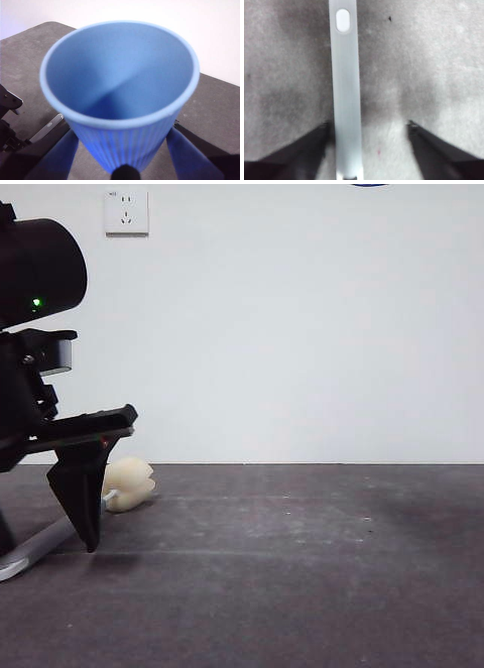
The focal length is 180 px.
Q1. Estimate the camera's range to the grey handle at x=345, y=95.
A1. 0.122 metres

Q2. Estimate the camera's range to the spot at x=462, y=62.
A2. 0.154 metres

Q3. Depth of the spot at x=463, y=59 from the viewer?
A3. 0.155 metres

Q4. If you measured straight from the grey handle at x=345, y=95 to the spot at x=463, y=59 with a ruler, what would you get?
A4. 0.110 metres

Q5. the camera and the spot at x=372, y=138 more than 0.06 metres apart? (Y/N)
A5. Y

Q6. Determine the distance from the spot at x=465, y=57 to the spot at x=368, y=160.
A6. 0.121 metres

